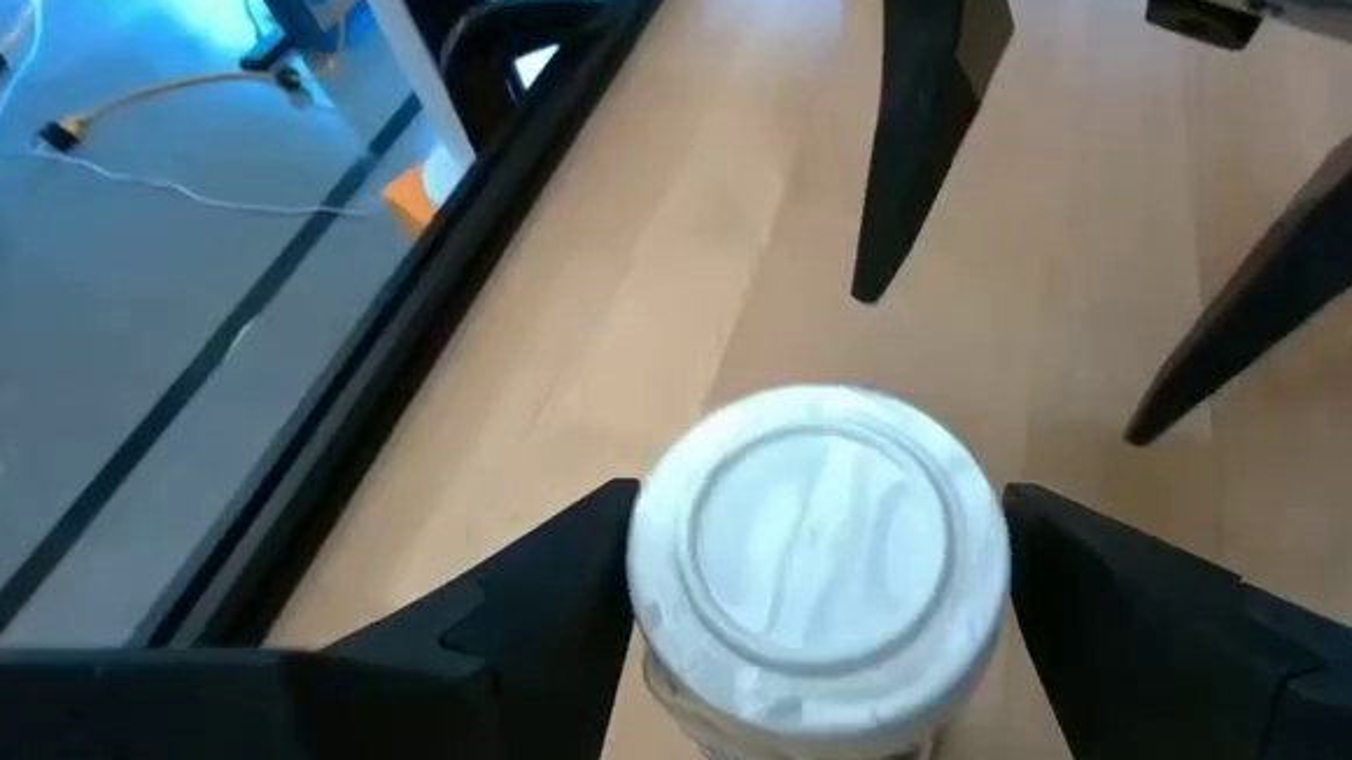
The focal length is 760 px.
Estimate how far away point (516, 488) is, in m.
0.225
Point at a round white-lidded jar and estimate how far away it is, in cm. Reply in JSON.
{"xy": [817, 530], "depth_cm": 8.8}
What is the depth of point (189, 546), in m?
1.298
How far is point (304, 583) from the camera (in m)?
0.216
